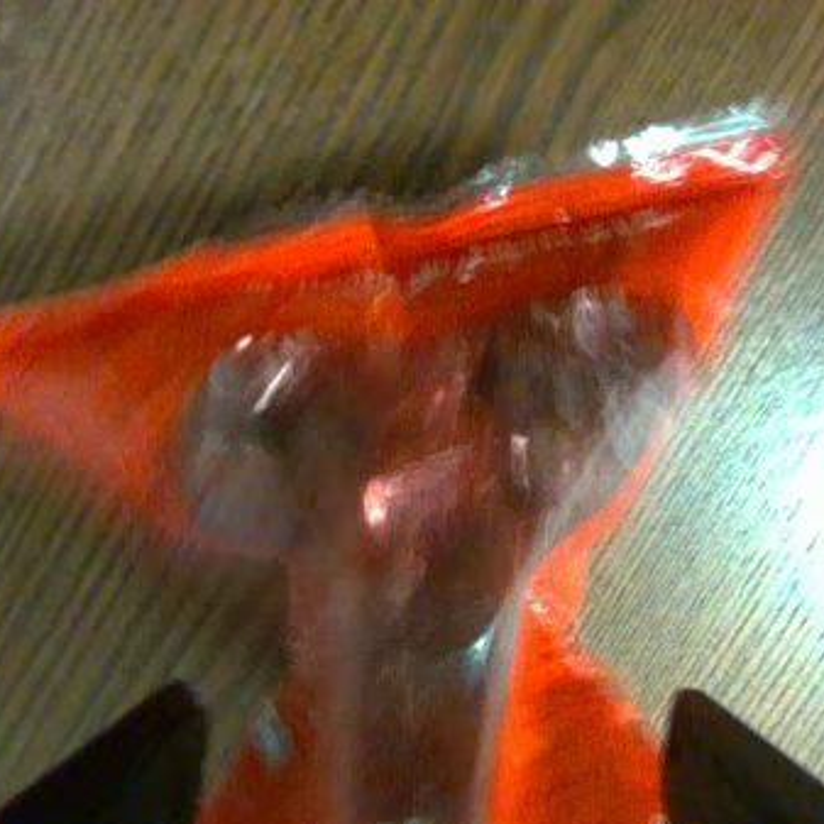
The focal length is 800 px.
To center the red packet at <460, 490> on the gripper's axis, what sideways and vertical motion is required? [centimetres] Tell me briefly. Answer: You'd go 0.5 centimeters right and 0.6 centimeters up.
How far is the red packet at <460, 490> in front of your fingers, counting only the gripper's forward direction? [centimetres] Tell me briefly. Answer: 4.8 centimeters in the pointing direction.
